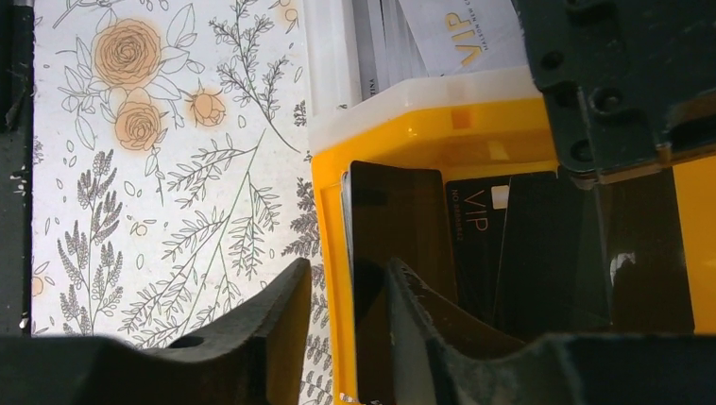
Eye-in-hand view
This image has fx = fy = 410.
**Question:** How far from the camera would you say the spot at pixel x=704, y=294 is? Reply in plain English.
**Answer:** 0.185 m from the camera.

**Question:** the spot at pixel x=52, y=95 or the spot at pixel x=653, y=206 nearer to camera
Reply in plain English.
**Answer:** The nearer one is the spot at pixel x=653, y=206.

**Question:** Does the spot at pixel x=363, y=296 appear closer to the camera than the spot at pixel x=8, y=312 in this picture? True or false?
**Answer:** True.

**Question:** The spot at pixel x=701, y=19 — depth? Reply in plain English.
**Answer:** Around 0.064 m.

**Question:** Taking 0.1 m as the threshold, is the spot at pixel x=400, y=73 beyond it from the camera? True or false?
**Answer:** True.

